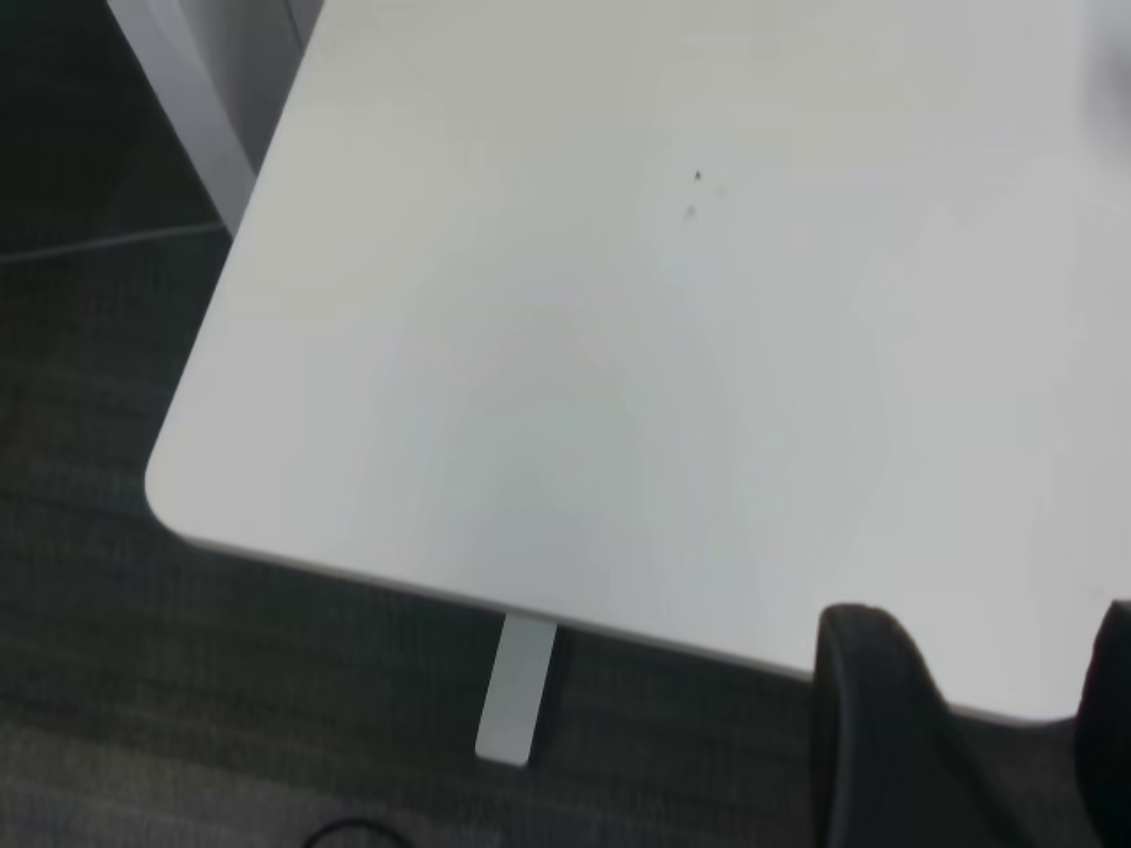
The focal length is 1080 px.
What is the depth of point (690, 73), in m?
0.579
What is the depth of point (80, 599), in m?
1.452
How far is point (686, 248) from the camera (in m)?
0.540
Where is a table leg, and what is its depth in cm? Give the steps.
Location: (504, 741)
Edges: (490, 685), (541, 696)
Apparent span = sqrt((541 - 490)^2 + (696 - 685)^2) = 52 px
Physical span: about 6.7 cm
Depth = focal length * physical span / apparent span = 1080 * 6.7 / 52 = 139.2 cm
